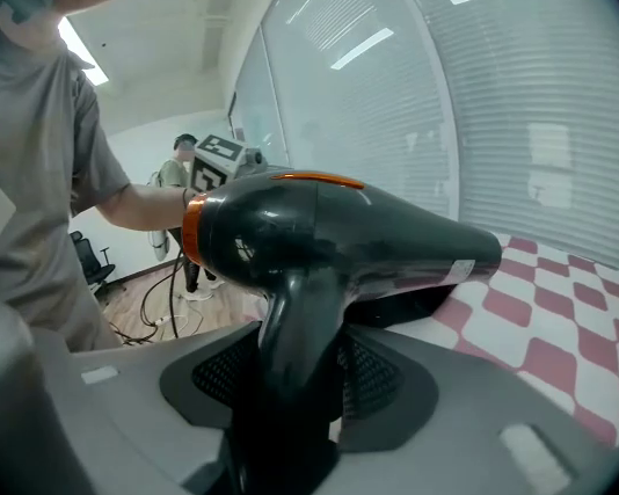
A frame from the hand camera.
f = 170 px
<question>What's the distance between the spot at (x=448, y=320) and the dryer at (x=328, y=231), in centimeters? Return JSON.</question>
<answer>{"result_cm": 24.8}</answer>
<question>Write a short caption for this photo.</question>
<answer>Hair dryer in a gripper's grasp</answer>
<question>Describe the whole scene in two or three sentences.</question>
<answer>A dark hair dryer with orange trim is held between the jaws of a gripper, beside a surface with a pink and white checked pattern. A person in a grey short-sleeved shirt stands close by on the left, and another person wearing a dark cap is further back. Behind them are a white wall, glass panels with blinds, an office chair and some cables on the floor.</answer>
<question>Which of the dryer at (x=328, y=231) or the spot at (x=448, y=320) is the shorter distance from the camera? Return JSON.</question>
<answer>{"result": "dryer at (x=328, y=231)"}</answer>
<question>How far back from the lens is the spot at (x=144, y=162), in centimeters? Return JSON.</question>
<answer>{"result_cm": 190.9}</answer>
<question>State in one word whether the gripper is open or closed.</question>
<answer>Closed</answer>
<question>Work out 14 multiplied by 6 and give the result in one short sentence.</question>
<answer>14 multiplied by 6 is 84.</answer>
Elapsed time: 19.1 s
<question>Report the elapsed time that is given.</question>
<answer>19.1 s</answer>
